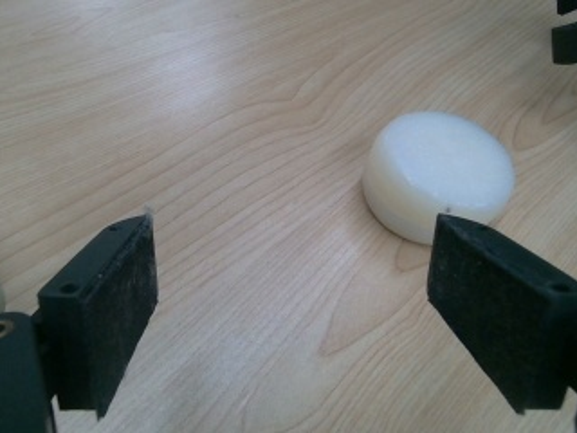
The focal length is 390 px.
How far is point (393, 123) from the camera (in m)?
0.192
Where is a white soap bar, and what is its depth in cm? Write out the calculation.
Position in the image: (439, 166)
Endpoints: (370, 157), (506, 202)
Size in pixels = √((506 - 370)² + (202 - 157)²) = 143 px
Physical size ≈ 6.1 cm
Depth = focal length × physical size / size in pixels = 390 × 6.1 / 143 = 16.6 cm
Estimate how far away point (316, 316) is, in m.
0.167
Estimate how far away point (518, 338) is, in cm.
7.1
